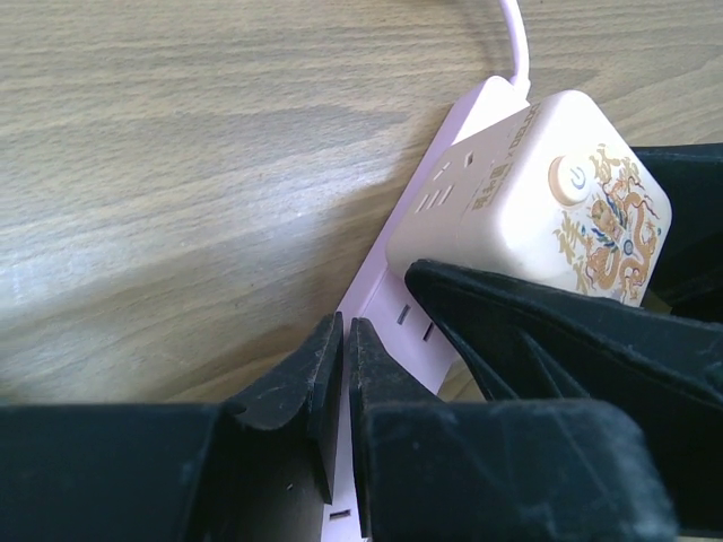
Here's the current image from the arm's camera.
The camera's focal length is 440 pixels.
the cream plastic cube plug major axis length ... 7.6 centimetres.
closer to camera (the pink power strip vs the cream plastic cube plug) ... The cream plastic cube plug.
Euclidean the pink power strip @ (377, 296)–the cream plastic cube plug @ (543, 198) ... 6.6 centimetres.
